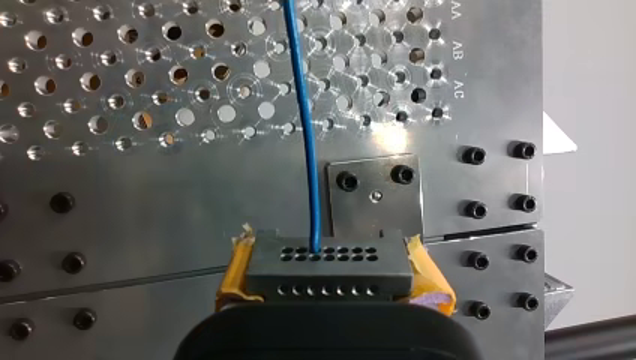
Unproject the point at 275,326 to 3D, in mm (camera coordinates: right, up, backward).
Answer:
(-8, -24, -80)

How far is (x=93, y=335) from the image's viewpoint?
231 millimetres

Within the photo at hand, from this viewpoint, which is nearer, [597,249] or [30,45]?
[30,45]

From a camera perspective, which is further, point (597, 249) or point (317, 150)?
point (597, 249)

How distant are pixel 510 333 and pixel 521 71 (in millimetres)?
152

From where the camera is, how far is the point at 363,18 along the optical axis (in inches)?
8.95

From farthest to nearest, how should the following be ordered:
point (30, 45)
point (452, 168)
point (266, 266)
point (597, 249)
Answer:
point (597, 249) → point (452, 168) → point (30, 45) → point (266, 266)

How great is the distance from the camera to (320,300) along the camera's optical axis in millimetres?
112

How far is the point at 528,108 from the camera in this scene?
0.821 feet

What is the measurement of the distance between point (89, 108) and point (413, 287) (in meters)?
0.18

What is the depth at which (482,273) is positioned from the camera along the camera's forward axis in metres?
0.26

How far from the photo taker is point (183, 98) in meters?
0.22

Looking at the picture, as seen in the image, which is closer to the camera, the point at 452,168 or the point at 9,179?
the point at 9,179

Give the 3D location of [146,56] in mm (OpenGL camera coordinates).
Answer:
(-82, 64, -214)

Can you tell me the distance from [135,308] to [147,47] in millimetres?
130

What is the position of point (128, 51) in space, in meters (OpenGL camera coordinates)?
(-0.090, 0.066, -0.212)

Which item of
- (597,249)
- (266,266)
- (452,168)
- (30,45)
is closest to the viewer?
(266,266)

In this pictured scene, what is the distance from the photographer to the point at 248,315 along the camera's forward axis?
82 millimetres

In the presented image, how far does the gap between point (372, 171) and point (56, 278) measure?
167 millimetres

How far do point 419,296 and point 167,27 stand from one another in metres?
0.17

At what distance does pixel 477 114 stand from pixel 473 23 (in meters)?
0.05

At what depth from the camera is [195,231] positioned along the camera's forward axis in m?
0.23

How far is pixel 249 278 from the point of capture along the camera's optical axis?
11.0 centimetres
